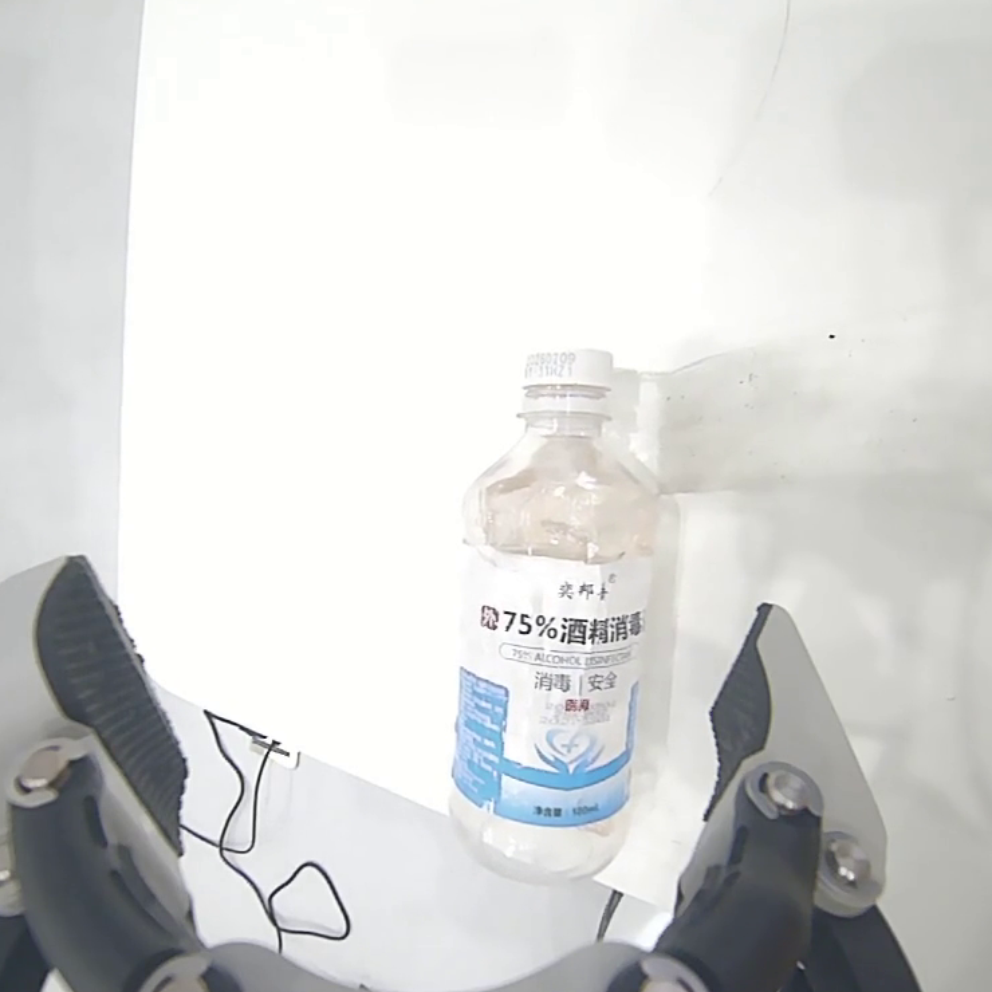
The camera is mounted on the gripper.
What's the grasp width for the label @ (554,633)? 0.059 m.
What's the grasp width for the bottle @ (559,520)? 0.060 m.
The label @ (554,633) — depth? 0.201 m.
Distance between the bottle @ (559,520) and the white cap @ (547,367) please 0.048 m.
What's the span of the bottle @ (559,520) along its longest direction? 0.173 m.
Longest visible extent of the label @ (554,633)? 0.089 m.
